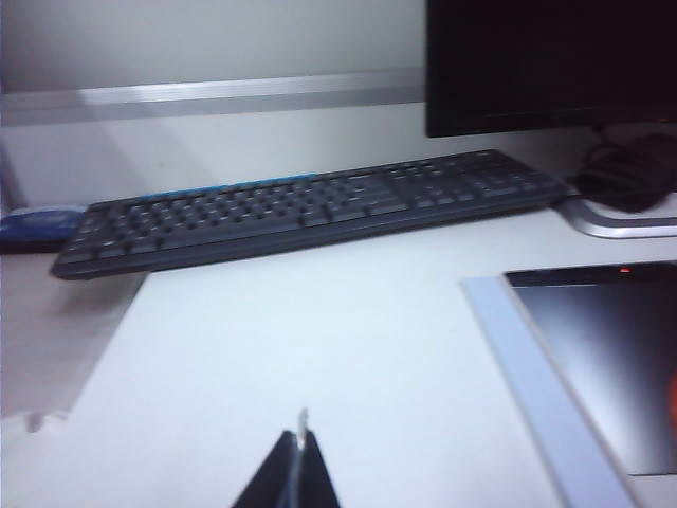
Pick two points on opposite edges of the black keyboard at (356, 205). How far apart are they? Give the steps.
True size: about 42.5 cm
Opposite edges: (65, 244), (553, 179)
Apparent size = sqrt((553 - 65)^2 + (244 - 179)^2) = 492 px
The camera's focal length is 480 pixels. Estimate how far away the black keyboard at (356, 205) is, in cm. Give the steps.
Distance = focal length * true size / apparent size = 480 * 42.5 / 492 = 41.5 cm
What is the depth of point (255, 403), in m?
0.255
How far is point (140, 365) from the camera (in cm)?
28.7
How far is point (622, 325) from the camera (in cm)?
29.4
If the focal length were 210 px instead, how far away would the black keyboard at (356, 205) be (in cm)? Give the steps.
Distance = focal length * true size / apparent size = 210 * 42.5 / 492 = 18.1 cm
